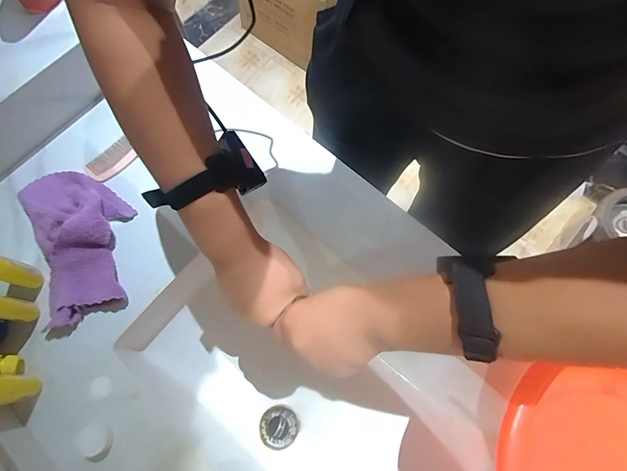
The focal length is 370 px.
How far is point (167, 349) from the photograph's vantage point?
567mm

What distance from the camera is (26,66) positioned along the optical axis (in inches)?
20.00

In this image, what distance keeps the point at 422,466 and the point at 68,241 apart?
0.61 metres

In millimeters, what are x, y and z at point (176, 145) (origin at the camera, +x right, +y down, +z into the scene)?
(-129, -84, 330)

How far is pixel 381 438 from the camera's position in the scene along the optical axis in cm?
59.7

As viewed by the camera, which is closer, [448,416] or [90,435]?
[90,435]

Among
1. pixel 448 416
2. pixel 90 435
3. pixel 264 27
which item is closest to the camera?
pixel 90 435

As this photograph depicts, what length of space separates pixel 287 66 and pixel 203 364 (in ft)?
4.53

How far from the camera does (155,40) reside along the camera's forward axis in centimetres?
29.8

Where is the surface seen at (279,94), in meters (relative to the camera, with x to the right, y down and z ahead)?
(-0.162, -0.638, 1.643)

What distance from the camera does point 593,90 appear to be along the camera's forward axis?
373mm

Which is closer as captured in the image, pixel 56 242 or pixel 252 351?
pixel 56 242

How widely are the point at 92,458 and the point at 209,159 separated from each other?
41.1 cm

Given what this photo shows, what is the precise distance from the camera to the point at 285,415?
2.009ft

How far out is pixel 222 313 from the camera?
0.61m

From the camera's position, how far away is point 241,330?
62.1 cm

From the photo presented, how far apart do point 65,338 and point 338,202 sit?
0.45 meters

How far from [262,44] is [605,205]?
54.81 inches

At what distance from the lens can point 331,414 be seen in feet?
2.04

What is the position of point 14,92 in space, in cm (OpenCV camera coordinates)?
(-44.5, -21.3, 50.1)

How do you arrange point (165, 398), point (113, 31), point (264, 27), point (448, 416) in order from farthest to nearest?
point (264, 27) > point (448, 416) > point (165, 398) > point (113, 31)

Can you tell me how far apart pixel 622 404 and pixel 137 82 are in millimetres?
695
